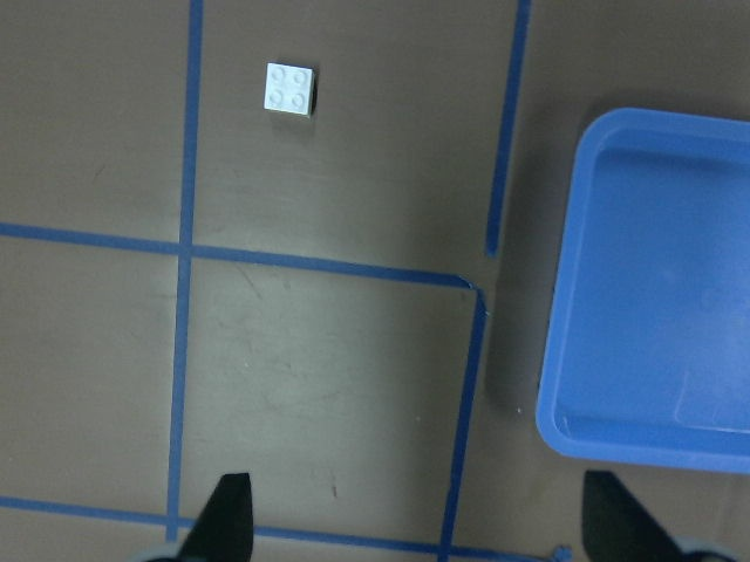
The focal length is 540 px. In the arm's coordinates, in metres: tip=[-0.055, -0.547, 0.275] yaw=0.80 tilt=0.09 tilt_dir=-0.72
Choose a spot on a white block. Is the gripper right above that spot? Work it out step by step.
White block: pixel (290, 84)
Where the gripper would land: (392, 287)
Error right in the image ≈ -0.076 m
Error up in the image ≈ 0.155 m
Image right, in the arm's axes = (cos(yaw), sin(yaw)) = (cos(0.80), sin(0.80)) = (0.697, 0.717)
Image up, in the arm's axes = (-sin(yaw), cos(yaw)) = (-0.717, 0.697)
Move = error right × image right + error up × image up = -0.076 × (0.697, 0.717) + 0.155 × (-0.717, 0.697) = (-0.164, 0.054) m
Goal = tip + move = (-0.055, -0.547) + (-0.164, 0.054) = (-0.219, -0.493) m
Distance to move = √((-0.164)² + 0.054²) = 0.173 m
Lined up (within 0.02 m)? 0.173 ≥ 0.02, so no
